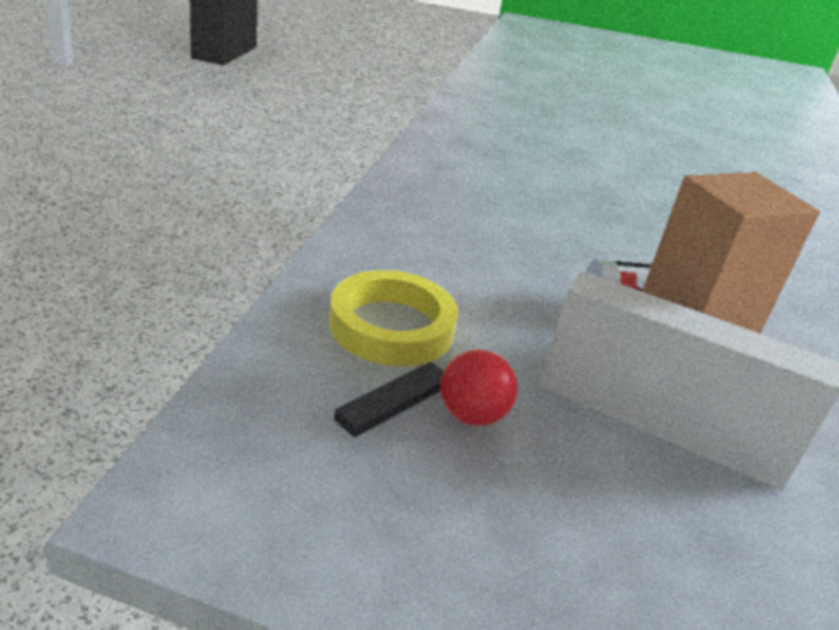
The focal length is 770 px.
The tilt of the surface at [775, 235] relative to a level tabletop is 90°.
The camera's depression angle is 34°.
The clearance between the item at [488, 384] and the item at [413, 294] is 3.9 centimetres.
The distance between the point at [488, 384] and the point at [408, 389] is 6.8 centimetres.
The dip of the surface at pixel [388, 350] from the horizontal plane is 89°.
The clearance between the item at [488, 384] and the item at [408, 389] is 1.0 centimetres.
